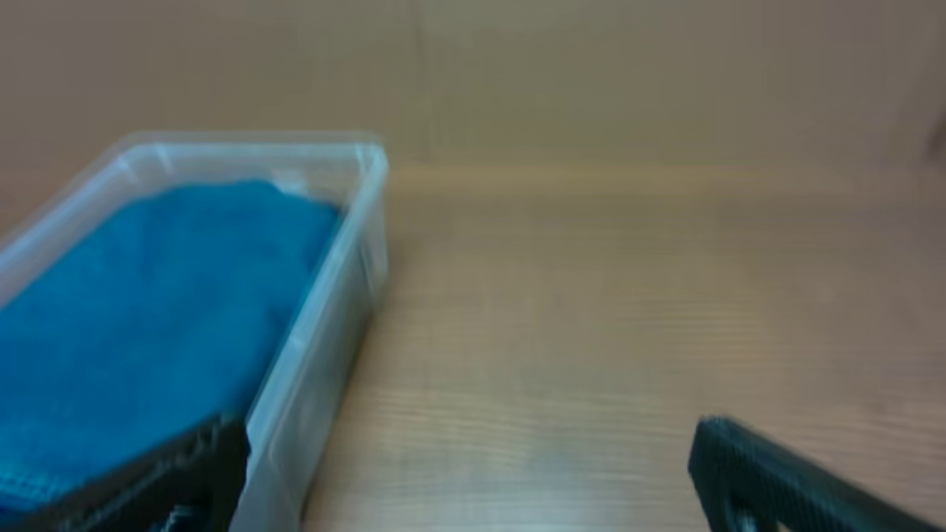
the blue cloth at <142, 330> approach depth from the fingertips: 8.1 inches.
the blue cloth at <142, 330> sideways distance from gripper: 8.9 inches left.
